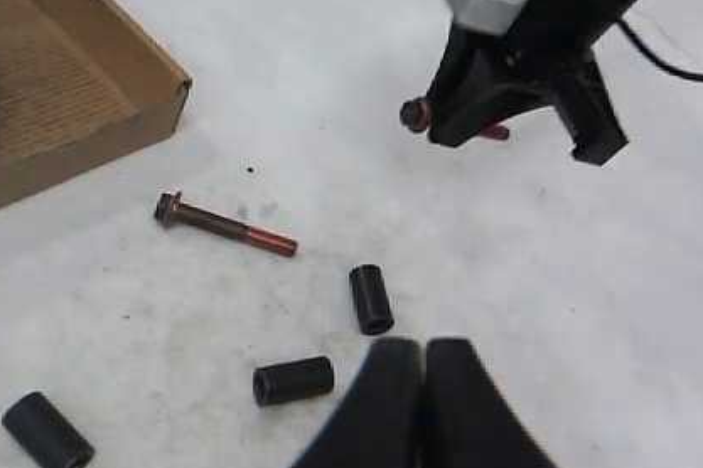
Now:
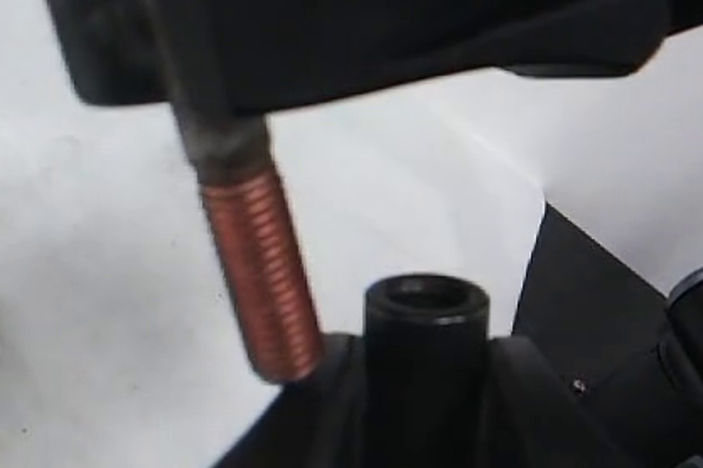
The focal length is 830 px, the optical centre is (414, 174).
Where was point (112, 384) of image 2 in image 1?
hidden
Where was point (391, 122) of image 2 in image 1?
out of view
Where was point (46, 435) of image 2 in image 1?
hidden
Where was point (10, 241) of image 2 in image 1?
[408, 244]
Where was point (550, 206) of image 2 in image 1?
out of view
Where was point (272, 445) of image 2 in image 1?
on the gripper
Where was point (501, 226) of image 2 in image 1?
out of view
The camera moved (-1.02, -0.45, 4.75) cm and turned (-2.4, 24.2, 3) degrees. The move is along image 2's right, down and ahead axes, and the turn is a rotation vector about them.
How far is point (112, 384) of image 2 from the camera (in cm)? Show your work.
Same point in image 1: hidden, so can't triangulate
Depth by eye ≈ 37.2 cm
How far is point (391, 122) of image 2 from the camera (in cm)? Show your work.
Same point in image 1: out of view, so can't triangulate
Depth by eye ≈ 69.6 cm
